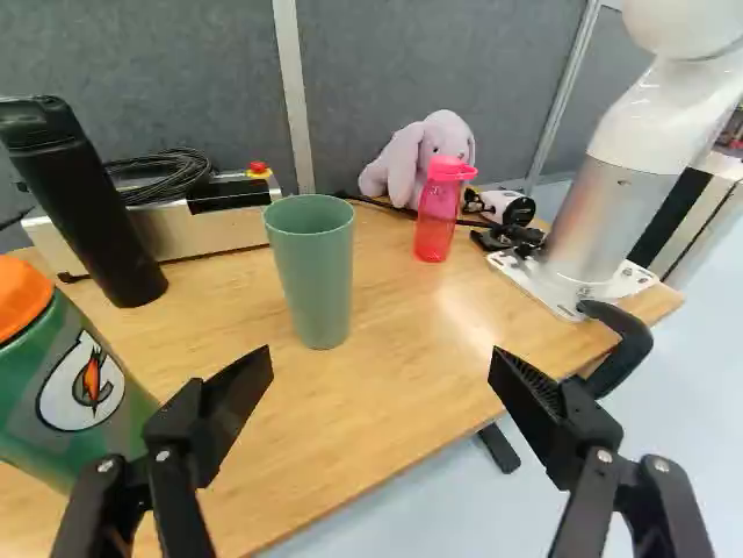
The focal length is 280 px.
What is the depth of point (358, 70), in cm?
59.6
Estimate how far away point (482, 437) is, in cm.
89.7
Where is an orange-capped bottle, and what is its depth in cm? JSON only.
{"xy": [87, 395], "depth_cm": 15.0}
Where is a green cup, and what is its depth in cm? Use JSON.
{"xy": [312, 273], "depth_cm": 26.2}
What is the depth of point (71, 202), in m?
0.293
